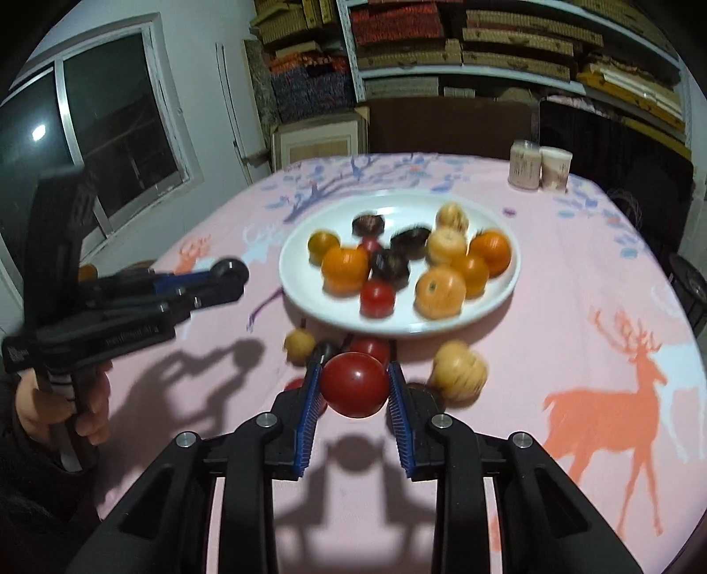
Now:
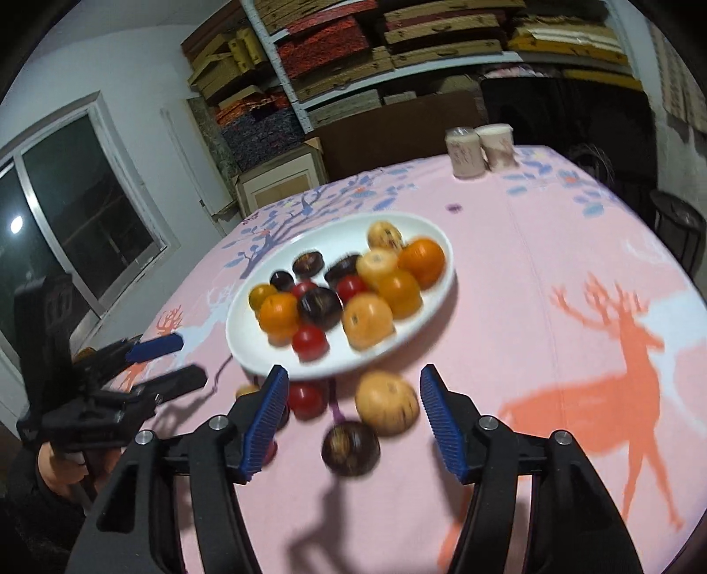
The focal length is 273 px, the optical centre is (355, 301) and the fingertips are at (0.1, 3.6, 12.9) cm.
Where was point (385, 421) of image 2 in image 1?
[462, 388]
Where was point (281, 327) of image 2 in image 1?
[350, 278]
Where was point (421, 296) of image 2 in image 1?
[487, 283]
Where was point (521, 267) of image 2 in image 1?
[566, 283]
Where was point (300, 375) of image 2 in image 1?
[363, 330]
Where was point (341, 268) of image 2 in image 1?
[410, 236]
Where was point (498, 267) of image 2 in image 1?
[548, 277]
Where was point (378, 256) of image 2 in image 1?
[450, 235]
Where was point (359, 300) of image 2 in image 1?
[437, 270]
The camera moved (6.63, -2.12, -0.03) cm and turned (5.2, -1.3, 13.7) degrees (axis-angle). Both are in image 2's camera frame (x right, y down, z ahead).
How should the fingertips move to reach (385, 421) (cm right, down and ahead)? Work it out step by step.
In image 1: (462, 388)
Lens distortion: too large to triangulate
Depth by eye ≈ 15.7 cm
Right of the camera ≈ 1.9 cm
Down from the camera ≈ 7.5 cm
From the fingertips = (right, down, depth) − fingertips = (1.9, 7.5, 15.7) − (0.1, 3.6, 12.9) = (1.8, 3.9, 2.8) cm
Between the fingers? no
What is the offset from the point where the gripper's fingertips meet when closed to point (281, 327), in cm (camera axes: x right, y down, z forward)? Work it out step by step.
In image 1: (350, 278)
Lens distortion: small
Corrected for the turn = (350, 278) rotated by (-5.2, 1.3, -13.7) degrees = (354, 304)
Parallax in x = 354 − 281 = 73 px
Pixels from centre = 354 − 355 = -1 px
Depth = (focal length × move right − pixels from centre × move ahead) ÷ parallax = (273 × 6.63 − (-1) × (-0.03)) ÷ 73 = (1809.99 − 0.03) ÷ 73 = 1809.96 ÷ 73 = 24.8 cm
Right of the camera ≈ -6.9 cm
Down from the camera ≈ 2.4 cm
From the fingertips = (right, down, depth) − fingertips = (-6.9, 2.4, 24.8) − (0.1, 3.6, 12.9) = (-7.0, -1.2, 11.9) cm
Between the fingers? no
